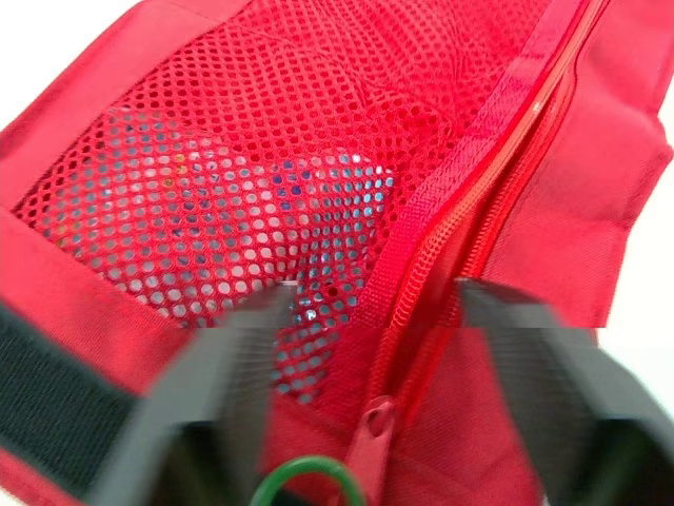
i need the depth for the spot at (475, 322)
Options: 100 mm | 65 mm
100 mm
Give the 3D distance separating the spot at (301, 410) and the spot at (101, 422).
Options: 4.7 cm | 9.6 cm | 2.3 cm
4.7 cm
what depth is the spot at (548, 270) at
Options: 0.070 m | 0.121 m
0.121 m
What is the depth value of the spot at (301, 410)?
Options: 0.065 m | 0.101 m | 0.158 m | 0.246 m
0.101 m
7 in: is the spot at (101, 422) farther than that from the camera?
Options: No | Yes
No
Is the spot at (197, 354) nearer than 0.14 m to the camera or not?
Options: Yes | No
Yes
